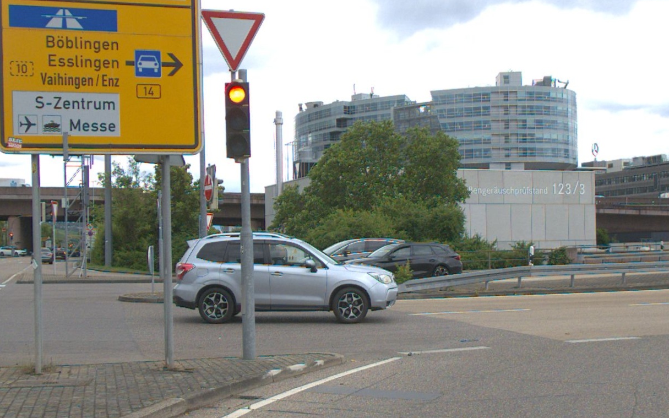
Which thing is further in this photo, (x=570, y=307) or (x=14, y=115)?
(x=570, y=307)

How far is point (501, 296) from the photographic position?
2507 cm

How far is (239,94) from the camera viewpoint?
11025mm

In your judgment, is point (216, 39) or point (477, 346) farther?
point (477, 346)

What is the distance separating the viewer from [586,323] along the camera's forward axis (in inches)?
667

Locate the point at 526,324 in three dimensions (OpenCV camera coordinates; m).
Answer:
(3.63, 2.08, 16.73)

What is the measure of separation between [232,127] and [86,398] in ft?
13.2

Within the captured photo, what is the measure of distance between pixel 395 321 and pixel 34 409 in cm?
1055

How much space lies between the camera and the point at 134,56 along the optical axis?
33.5ft

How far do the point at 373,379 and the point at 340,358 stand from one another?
153cm

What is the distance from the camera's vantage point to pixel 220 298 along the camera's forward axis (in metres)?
17.4

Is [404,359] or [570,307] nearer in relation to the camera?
[404,359]

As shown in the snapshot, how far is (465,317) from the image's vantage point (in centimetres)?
1842

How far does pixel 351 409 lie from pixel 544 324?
9.43 metres

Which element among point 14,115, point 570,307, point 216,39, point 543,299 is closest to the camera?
point 14,115

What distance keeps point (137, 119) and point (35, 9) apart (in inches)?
61.4

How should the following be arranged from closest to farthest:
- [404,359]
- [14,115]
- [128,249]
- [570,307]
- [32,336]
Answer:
[14,115] → [404,359] → [32,336] → [570,307] → [128,249]

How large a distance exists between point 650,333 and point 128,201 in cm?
5334

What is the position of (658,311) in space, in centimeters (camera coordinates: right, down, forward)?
(708, 214, 1924)

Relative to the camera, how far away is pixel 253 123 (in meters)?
11.0

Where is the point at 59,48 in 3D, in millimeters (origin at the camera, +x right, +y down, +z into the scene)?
(-3658, -2033, 11951)

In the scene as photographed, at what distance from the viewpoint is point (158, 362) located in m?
11.1

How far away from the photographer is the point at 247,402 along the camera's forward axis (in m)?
8.40
